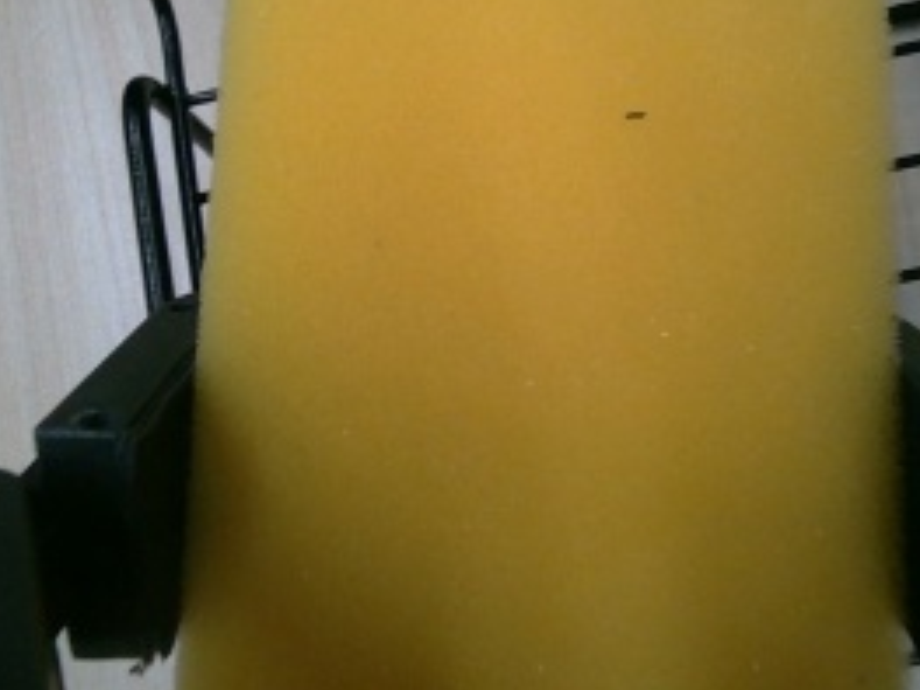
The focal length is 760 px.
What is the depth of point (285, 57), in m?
0.071
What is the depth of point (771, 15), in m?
0.072
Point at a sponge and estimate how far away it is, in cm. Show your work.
Position in the image: (540, 274)
Endpoints: (204, 278), (893, 278)
Apparent size = 893 − 204 = 689 px
Real size ≈ 6.6 cm
Depth = focal length × real size / apparent size = 760 × 6.6 / 689 = 7.3 cm
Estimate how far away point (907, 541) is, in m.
0.071
